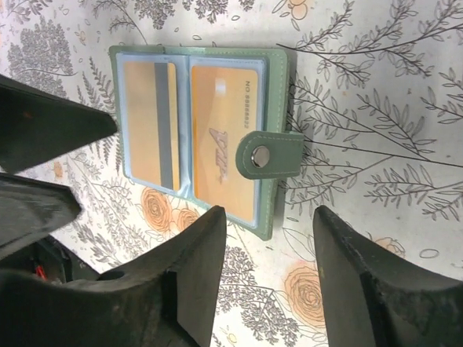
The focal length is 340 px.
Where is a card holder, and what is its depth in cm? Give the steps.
Location: (210, 151)
Edge pixels: (203, 206), (208, 48)
Span in pixels = √((208 − 203)² + (206 − 48)²) = 158 px
True span ≈ 9.8 cm
Distance = focal length × true span ÷ span in pixels = 340 × 9.8 ÷ 158 = 21.1 cm
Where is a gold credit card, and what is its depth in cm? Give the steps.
Location: (151, 85)
Edge pixels: (149, 62), (154, 183)
Span in pixels = √((154 − 149)² + (183 − 62)²) = 121 px
True span ≈ 8.4 cm
Distance = focal length × true span ÷ span in pixels = 340 × 8.4 ÷ 121 = 23.6 cm
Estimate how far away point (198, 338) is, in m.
0.094
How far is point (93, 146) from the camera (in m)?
0.312
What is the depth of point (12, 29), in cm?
36.3
